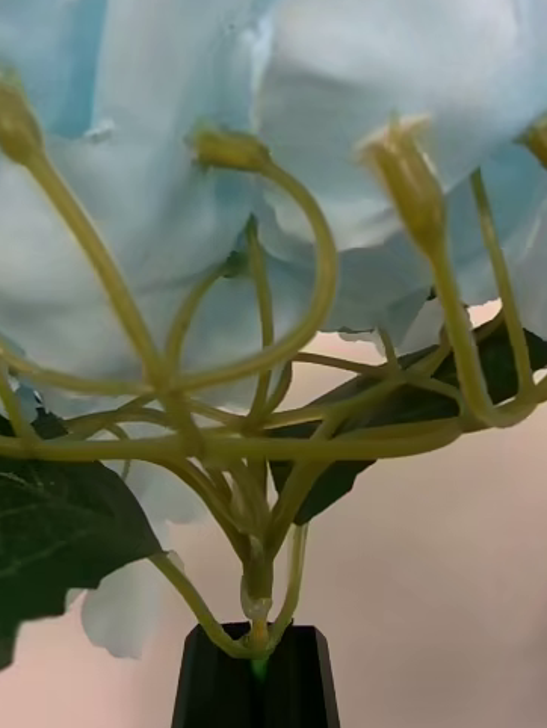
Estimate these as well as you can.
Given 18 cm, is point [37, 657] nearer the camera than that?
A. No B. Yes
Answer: A. No
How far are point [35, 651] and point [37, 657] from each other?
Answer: 0.3 cm
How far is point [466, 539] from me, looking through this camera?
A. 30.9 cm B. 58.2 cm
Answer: A. 30.9 cm
